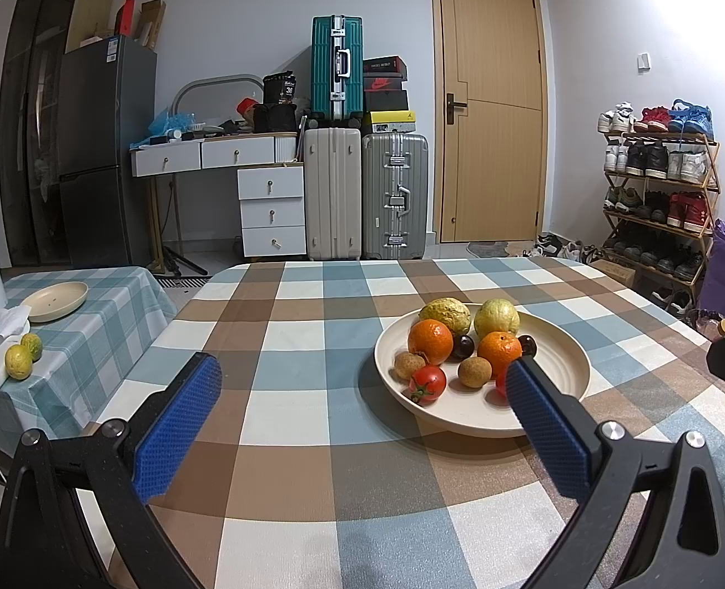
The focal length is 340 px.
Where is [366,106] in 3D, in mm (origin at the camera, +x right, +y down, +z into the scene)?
(23, -1023, 1667)

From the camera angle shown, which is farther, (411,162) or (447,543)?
(411,162)

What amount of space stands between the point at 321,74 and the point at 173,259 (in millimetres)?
1428

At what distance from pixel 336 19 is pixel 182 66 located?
3.700ft

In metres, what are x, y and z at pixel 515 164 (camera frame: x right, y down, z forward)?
(1.157, -0.951, 2.251)

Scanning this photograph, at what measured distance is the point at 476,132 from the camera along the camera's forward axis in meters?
2.126

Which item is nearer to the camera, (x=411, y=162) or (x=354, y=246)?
(x=411, y=162)

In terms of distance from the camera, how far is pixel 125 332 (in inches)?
25.58

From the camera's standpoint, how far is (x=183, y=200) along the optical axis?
79.50 inches

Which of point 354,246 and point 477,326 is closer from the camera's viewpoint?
point 477,326

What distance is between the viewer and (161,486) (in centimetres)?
6.4

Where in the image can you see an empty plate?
[54,299]

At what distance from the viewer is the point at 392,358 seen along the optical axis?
1.033ft

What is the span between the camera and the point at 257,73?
179.1 centimetres

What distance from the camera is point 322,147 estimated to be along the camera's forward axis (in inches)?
63.06

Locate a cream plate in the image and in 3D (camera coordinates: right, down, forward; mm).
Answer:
(482, 427), at (77, 88, 202)

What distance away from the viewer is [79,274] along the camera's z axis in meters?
0.748

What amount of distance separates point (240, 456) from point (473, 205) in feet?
7.989

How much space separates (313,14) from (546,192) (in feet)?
7.166
